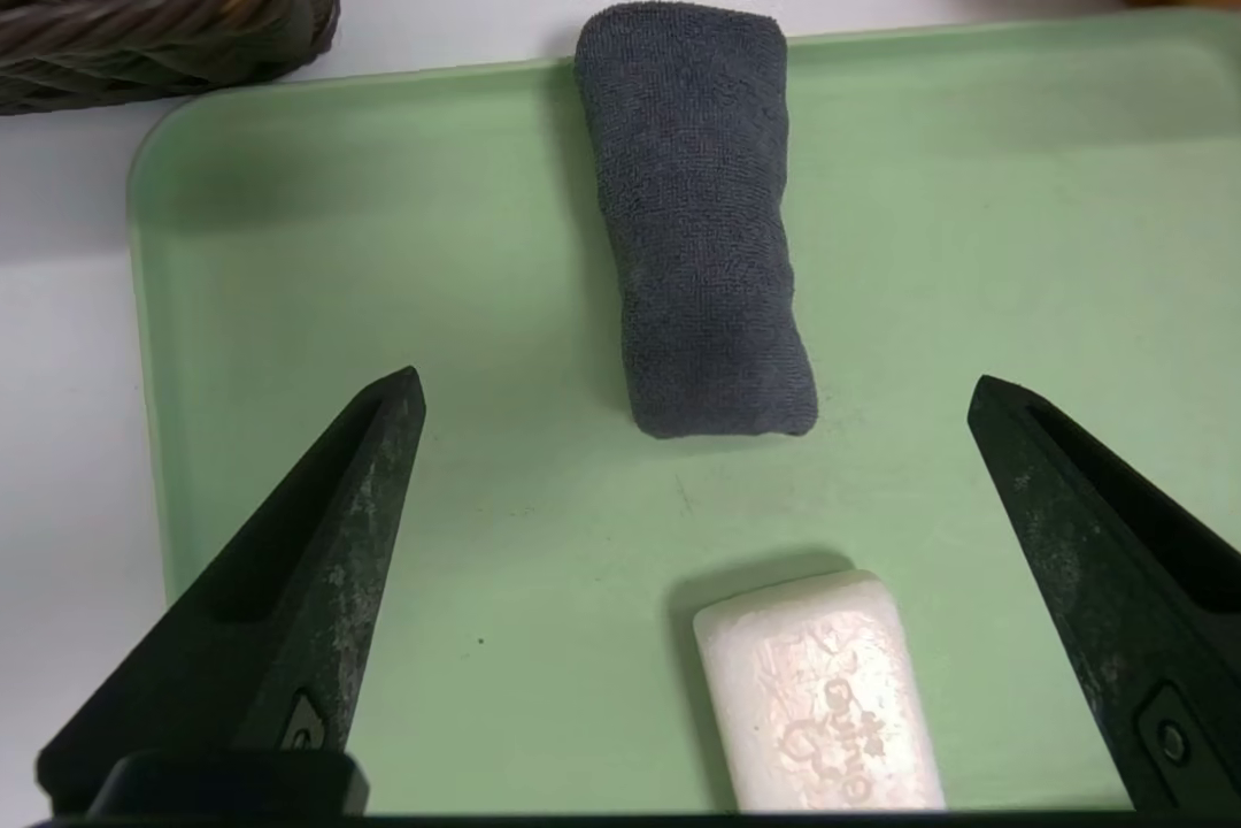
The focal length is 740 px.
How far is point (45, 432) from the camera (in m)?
0.231
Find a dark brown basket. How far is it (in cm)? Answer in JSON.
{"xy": [4, 55], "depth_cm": 14.9}
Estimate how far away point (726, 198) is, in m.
0.202
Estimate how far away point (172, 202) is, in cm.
23.4
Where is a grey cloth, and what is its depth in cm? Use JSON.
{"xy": [678, 61], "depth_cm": 20.6}
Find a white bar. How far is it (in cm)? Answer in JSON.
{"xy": [806, 659], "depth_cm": 21.4}
